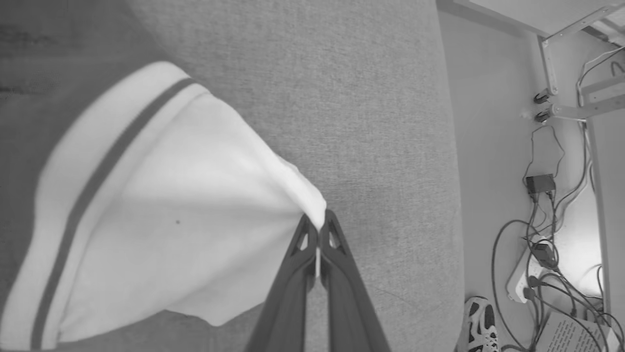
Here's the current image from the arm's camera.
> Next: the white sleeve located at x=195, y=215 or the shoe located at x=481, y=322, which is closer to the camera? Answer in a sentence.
Pretty sure it's the white sleeve.
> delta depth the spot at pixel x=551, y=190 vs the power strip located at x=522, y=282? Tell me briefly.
Around 10.1 centimetres deeper.
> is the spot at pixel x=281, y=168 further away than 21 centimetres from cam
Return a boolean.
False
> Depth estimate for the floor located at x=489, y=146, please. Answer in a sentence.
It's 68.4 centimetres away.
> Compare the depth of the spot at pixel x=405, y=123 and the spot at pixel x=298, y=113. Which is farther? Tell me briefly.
the spot at pixel x=405, y=123
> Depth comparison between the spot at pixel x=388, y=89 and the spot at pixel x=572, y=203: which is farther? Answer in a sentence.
That would be the spot at pixel x=572, y=203.
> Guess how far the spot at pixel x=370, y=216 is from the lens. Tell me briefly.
Roughly 15.2 centimetres.
